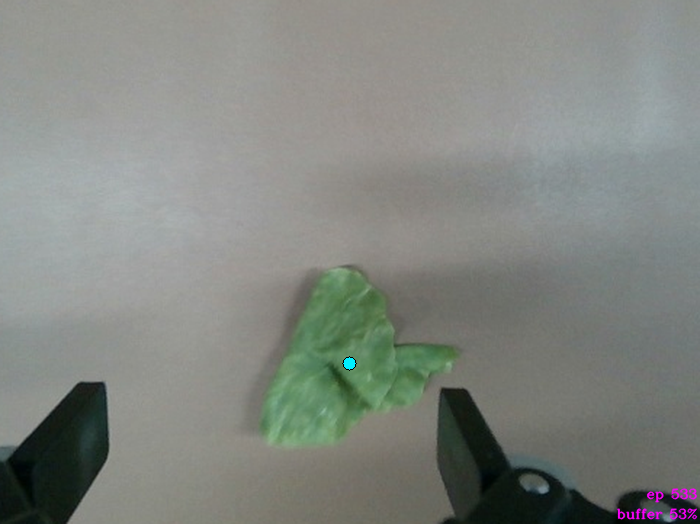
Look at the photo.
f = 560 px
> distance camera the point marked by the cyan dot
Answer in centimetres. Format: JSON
{"answer_cm": 34.2}
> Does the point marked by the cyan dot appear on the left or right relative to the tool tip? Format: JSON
{"answer": "right"}
